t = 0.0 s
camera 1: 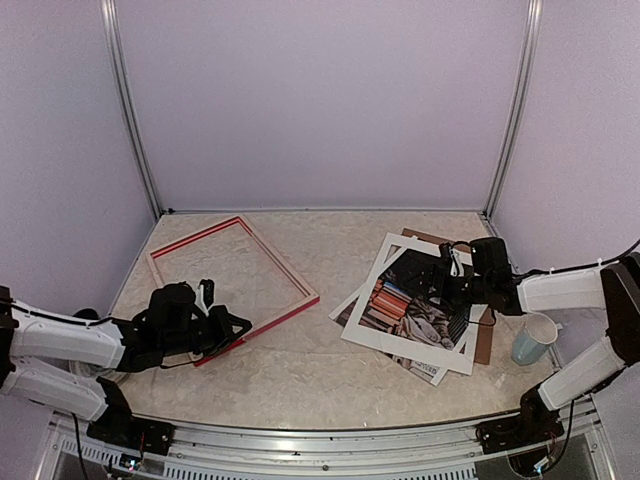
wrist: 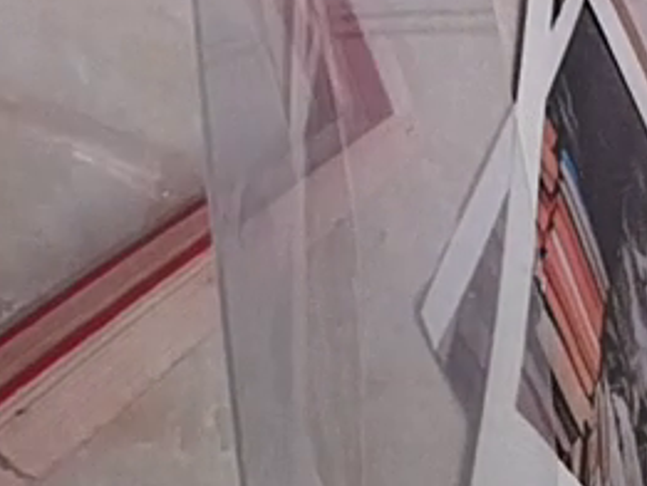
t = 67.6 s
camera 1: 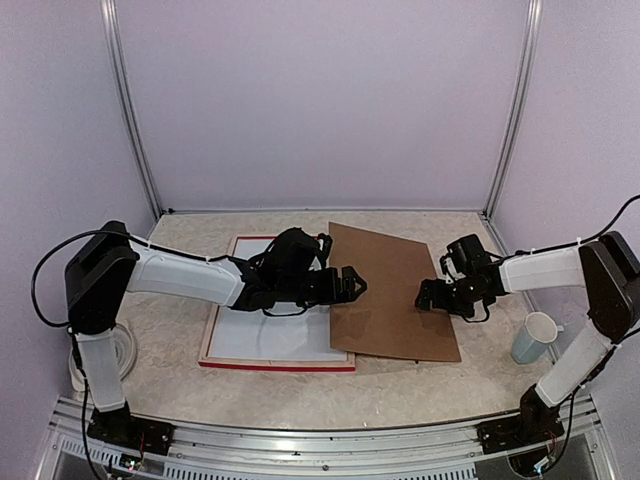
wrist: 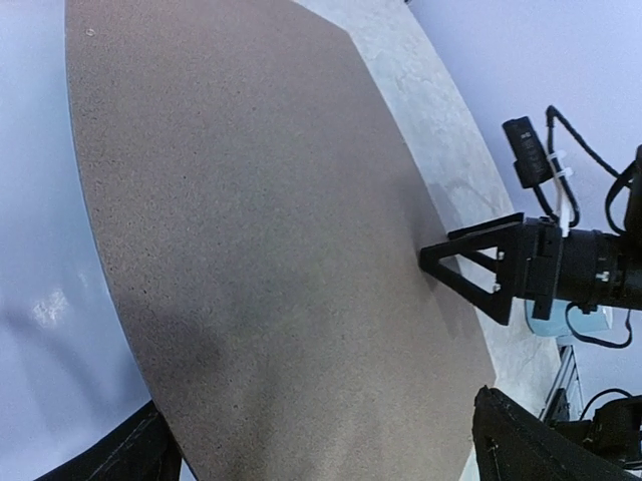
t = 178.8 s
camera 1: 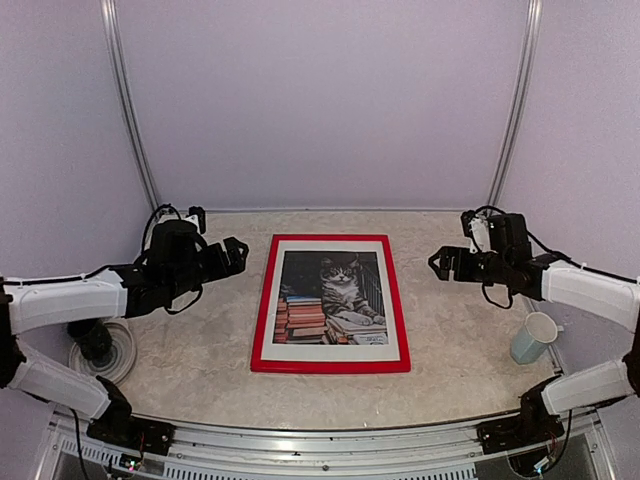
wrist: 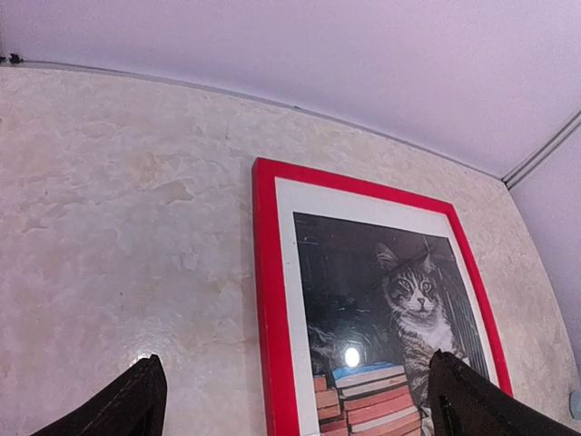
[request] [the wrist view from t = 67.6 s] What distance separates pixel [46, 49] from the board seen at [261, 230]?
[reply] 18.6 centimetres
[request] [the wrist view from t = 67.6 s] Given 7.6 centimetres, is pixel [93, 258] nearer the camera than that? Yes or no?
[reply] No
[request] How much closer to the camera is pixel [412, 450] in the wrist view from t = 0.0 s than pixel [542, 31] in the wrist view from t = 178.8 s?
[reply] 12.1 centimetres
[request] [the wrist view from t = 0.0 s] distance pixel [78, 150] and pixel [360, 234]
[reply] 10.5 centimetres
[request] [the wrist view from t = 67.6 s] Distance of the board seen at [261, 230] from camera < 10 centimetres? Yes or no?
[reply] No
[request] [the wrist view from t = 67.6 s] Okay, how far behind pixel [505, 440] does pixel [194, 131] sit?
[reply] 5.8 centimetres
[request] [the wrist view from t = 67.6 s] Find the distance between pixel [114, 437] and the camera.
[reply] 6.7 centimetres
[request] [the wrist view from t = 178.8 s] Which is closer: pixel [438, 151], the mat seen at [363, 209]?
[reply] The mat seen at [363, 209]
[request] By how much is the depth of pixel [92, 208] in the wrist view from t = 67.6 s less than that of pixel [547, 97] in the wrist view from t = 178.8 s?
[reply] 42.5 centimetres
